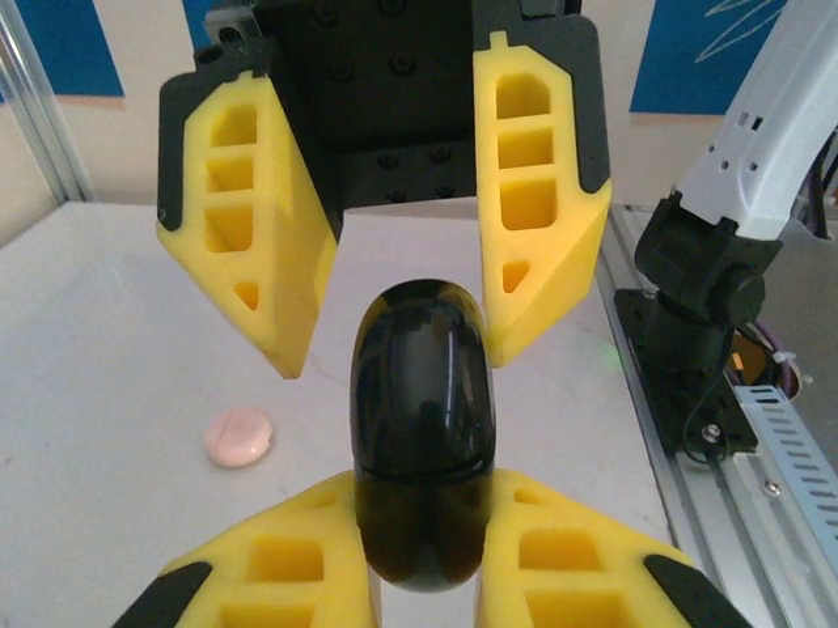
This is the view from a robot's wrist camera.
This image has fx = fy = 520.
Is the pink disc at (241, 437) wider than 20 mm across? Return a boolean. -> true
In image coordinates, is the pink disc at (241, 437) located right or left of the glossy black case at (423, 419)? -> left
The glossy black case at (423, 419) doesn't move, so does the pink disc at (241, 437) have to travel farther from the camera or closer to the camera to get to it? -> closer
